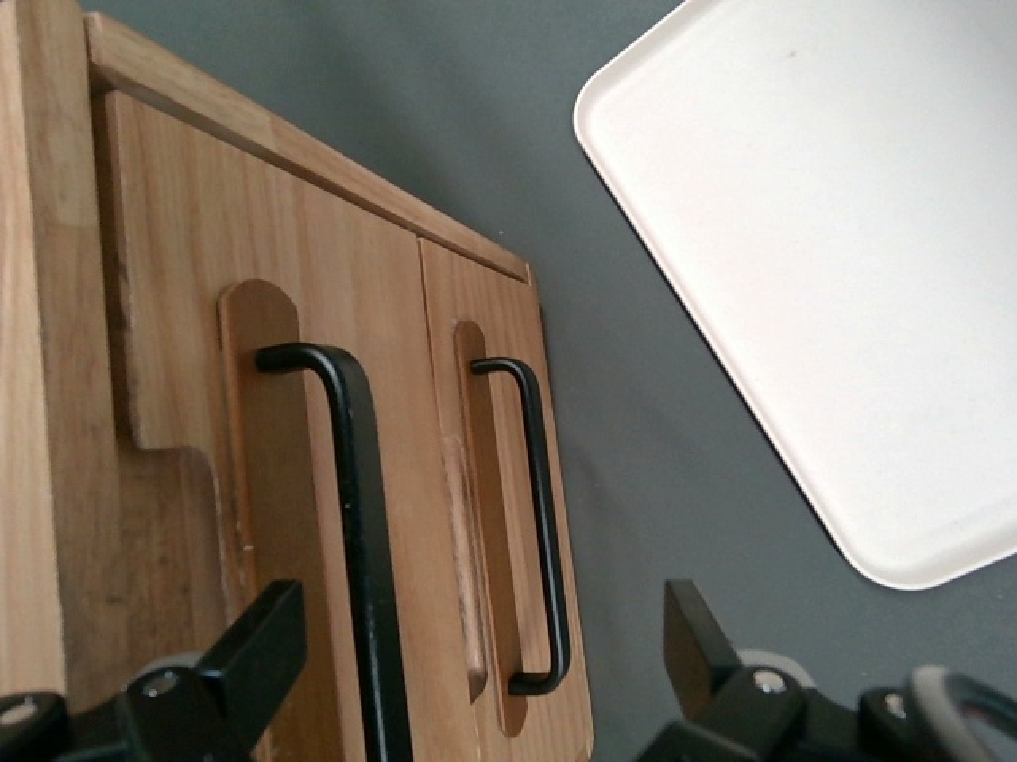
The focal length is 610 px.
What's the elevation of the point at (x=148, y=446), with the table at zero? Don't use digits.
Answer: Thirty-two centimetres.
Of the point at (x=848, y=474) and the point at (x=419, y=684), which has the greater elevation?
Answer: The point at (x=419, y=684).
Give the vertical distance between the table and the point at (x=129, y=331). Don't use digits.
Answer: Thirty-two centimetres.
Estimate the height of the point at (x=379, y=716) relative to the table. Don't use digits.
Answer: Twenty-eight centimetres.
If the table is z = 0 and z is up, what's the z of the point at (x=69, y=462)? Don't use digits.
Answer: Thirty-three centimetres.
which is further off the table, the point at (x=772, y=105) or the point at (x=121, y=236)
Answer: The point at (x=121, y=236).
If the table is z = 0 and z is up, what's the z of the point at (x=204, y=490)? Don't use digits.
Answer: Thirty centimetres.
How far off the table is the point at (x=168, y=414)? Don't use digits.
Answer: Thirty-one centimetres.
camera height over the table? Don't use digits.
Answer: Forty-two centimetres.
